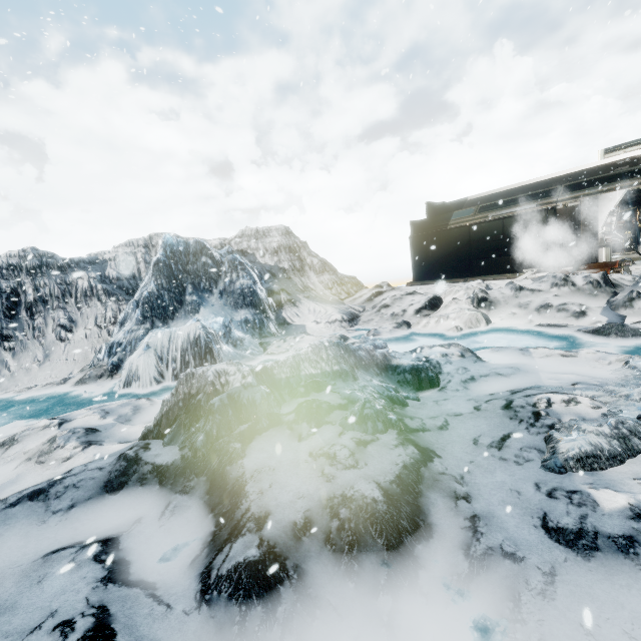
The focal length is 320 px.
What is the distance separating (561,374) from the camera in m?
5.80

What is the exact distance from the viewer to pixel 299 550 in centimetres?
275

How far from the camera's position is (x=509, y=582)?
2.36 m

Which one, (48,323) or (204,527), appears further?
(48,323)

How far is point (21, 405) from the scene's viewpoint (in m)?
9.08

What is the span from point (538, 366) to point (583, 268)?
9.21 meters

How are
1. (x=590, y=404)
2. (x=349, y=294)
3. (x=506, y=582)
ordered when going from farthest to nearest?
(x=349, y=294)
(x=590, y=404)
(x=506, y=582)

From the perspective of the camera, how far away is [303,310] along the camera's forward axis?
1491 cm

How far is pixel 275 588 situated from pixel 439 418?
9.85 feet

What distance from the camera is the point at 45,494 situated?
13.2 feet

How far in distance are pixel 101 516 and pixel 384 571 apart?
328 cm

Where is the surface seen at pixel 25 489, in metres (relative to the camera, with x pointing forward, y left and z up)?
(4.22, 3.89, -2.22)

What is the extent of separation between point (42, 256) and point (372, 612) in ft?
60.6

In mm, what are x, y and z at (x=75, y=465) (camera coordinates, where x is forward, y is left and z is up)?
(4758, 3635, -2148)

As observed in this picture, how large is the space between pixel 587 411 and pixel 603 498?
163cm

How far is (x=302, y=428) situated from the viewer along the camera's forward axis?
423 centimetres

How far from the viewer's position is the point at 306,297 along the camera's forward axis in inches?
643

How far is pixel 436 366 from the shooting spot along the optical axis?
6738 millimetres

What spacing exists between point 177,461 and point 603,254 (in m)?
16.2

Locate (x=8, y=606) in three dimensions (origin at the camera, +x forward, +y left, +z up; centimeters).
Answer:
(261, 254, -233)

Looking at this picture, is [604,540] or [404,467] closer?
[604,540]

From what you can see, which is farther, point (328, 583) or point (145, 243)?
point (145, 243)

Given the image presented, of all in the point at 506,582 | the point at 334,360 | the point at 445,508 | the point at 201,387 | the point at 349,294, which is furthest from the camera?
the point at 349,294
